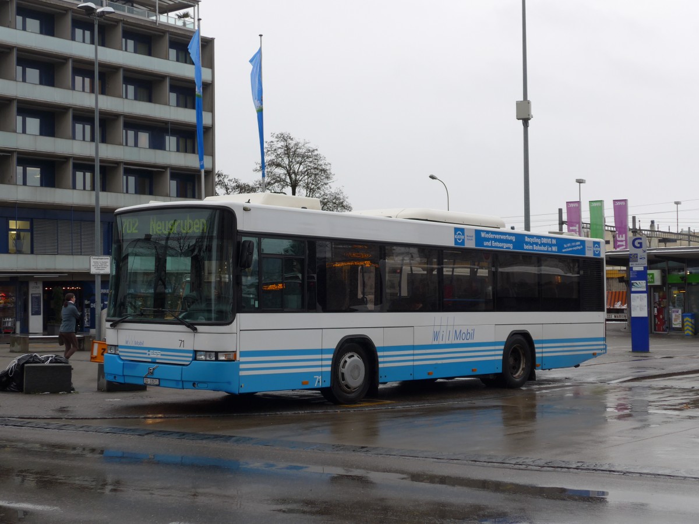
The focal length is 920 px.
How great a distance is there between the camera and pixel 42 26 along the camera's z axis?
2167 inches

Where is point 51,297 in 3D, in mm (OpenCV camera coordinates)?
(-17847, 2111, 55188)

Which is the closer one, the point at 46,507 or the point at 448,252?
the point at 46,507

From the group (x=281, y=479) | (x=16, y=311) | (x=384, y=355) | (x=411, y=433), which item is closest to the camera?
(x=281, y=479)

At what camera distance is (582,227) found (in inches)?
2734

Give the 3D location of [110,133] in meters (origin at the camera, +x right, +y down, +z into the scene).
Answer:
(-15.05, -8.14, 58.12)

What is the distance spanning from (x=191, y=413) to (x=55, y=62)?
152 feet

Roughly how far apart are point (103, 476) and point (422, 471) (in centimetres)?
294

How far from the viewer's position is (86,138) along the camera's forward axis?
57.2 metres

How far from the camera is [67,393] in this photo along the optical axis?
16031 millimetres

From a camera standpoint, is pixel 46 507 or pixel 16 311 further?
pixel 16 311

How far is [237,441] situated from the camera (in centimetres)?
1074

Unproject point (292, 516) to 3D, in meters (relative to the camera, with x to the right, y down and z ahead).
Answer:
(-0.41, 1.84, 6.64)

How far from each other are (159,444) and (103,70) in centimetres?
5120

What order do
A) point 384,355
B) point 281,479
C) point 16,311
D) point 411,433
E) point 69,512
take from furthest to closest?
point 16,311, point 384,355, point 411,433, point 281,479, point 69,512

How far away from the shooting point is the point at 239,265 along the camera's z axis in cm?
1270

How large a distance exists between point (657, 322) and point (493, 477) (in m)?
37.9

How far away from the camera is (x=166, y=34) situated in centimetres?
6094

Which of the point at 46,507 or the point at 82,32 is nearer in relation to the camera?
the point at 46,507

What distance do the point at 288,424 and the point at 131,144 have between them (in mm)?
50208

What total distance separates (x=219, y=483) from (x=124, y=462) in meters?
1.58

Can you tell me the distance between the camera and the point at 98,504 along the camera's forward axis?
7008 mm

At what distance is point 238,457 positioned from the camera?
9539mm
